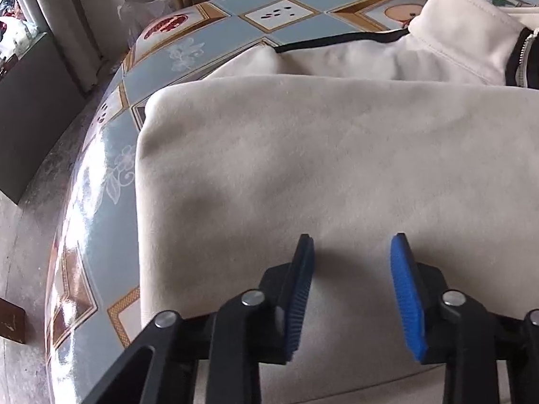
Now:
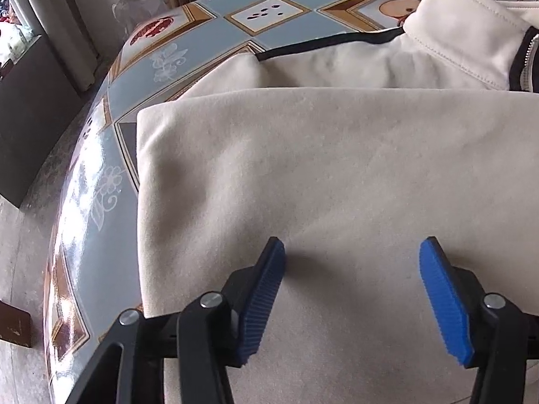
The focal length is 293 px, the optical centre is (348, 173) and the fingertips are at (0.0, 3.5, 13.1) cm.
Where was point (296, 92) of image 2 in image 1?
[312, 79]
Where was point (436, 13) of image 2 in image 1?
[439, 15]
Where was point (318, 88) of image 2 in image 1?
[332, 78]
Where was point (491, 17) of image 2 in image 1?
[489, 18]
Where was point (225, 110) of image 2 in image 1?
[246, 91]
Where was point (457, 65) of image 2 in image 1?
[459, 63]
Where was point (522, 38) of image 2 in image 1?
[516, 38]
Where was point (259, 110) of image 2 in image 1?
[278, 94]
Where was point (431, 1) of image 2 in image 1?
[435, 4]
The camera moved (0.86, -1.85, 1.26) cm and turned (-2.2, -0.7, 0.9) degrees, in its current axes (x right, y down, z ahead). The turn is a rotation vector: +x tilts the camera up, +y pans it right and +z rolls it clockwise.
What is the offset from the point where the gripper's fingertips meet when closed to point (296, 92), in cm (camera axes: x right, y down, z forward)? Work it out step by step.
Match in image 1: (312, 79)
Lens distortion: small
With the camera's turn undone = (312, 79) rotated by (2.2, 0.7, -0.9) degrees = (314, 67)
Parallax in y = 67 - 92 = -25 px
Pixels from centre = 67 - 173 = -106 px
Depth = (focal length * move down - pixels from centre * move ahead) / parallax = (293 * (-1.85) - (-106) * 1.26) / (-25) = (-542.05 - (-133.56)) / (-25) = -408.49 / (-25) = 16.3 cm
Right of the camera ~ -3.0 cm
Down from the camera ~ -4.7 cm
Offset = (right, down, depth) - fingertips = (-3.0, -4.7, 16.3) - (0.0, 3.5, 13.1) = (-3.0, -8.2, 3.2) cm
Would closing now pinch that exact spot? no
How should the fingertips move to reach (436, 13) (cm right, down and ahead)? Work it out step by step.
Match in image 1: (439, 15)
Lens distortion: too large to triangulate
Depth ~ 18.4 cm
Right of the camera ~ 6.4 cm
Down from the camera ~ -11.7 cm
Offset = (right, down, depth) - fingertips = (6.4, -11.7, 18.4) - (0.0, 3.5, 13.1) = (6.4, -15.2, 5.3) cm
Would closing now pinch that exact spot? no
